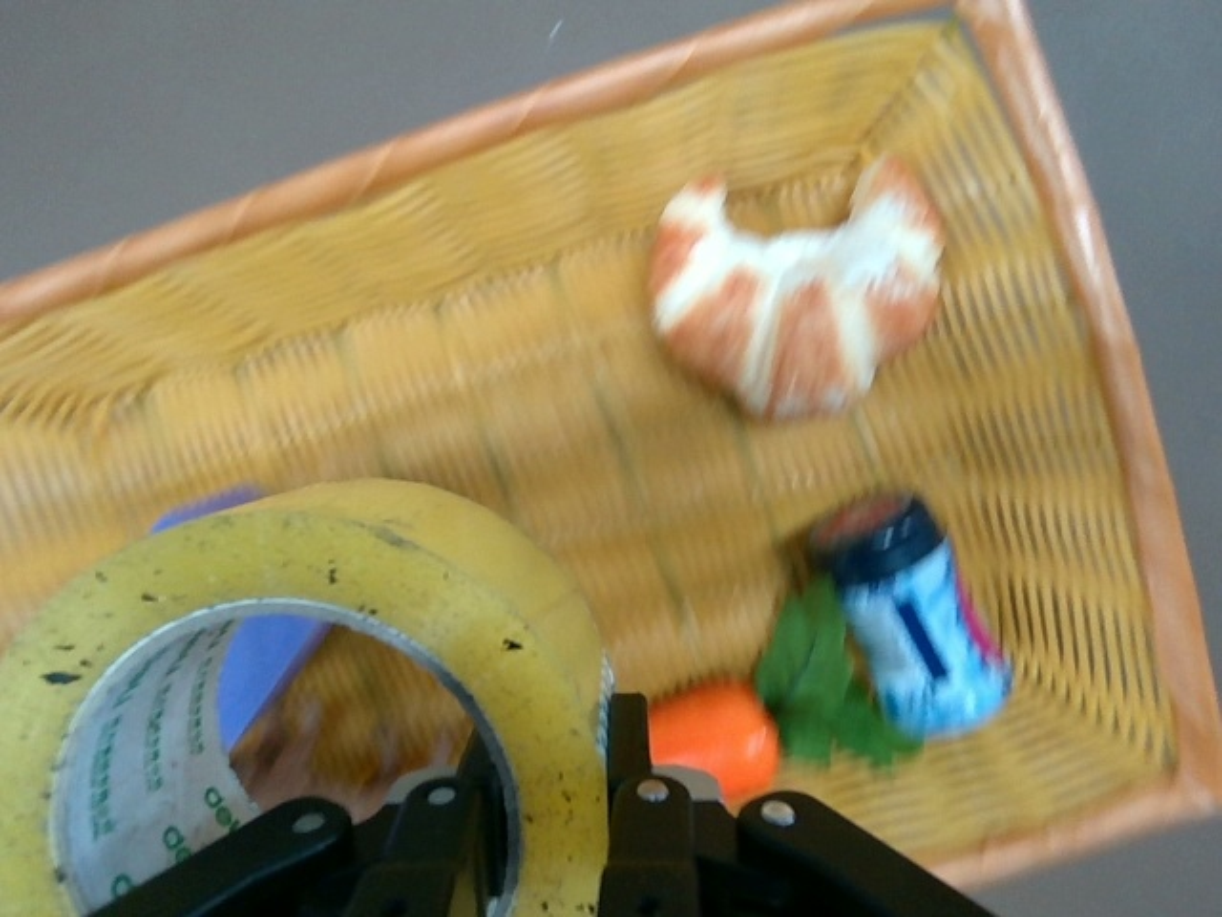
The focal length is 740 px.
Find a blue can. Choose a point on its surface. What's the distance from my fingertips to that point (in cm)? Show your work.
Where the fingertips would meet: at (566, 730), depth: about 16.4 cm
Blue can: at (944, 677), depth: about 25.5 cm
Ahead = object depth - fingertip depth = 25.5 - 16.4 = 9.1 cm
Right of the fingertips: about 12.5 cm
Down from the fingertips: about 1.5 cm
Total distance = sqrt(ahead^2 + right^2 + down^2) = sqrt(9.1^2 + 12.5^2 + 1.5^2) = 15.5 cm
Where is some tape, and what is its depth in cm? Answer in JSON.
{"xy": [121, 784], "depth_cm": 13.6}
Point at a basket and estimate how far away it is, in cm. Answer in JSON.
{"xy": [422, 310], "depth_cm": 28.9}
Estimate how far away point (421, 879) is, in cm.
8.9
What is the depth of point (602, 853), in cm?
12.4
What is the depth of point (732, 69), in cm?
21.7
